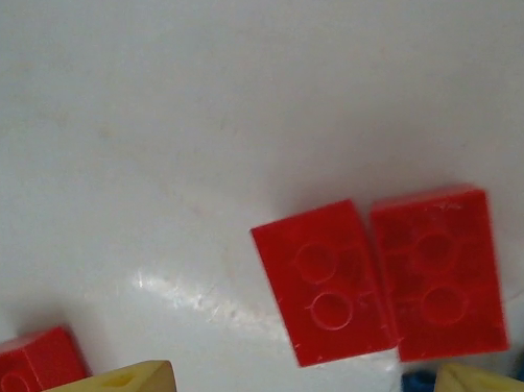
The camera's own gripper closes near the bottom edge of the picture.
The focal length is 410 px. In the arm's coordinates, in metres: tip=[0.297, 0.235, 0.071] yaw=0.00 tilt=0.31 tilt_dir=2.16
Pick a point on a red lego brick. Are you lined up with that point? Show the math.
Red lego brick: pixel (318, 264)
Going straight down, the gripper lands at: (323, 322)
Error right in the image ≈ -0.002 m
Error up in the image ≈ 0.018 m
Image right, in the arm's axes = (cos(yaw), sin(yaw)) = (cos(0.00), sin(0.00)) = (1.000, 0.000)
Image up, in the arm's axes = (-sin(yaw), cos(yaw)) = (0.000, 1.000)
Move = error right * image right + error up * image up = -0.002 * (1.000, 0.000) + 0.018 * (0.000, 1.000) = (-0.002, 0.018) m
New position = tip + move = (0.297, 0.235) + (-0.002, 0.018) = (0.295, 0.253) m
Length of the move = sqrt((-0.002)^2 + 0.018^2) = 0.018 m
Lined up (within 0.02 m)? 0.018 < 0.02, so yes
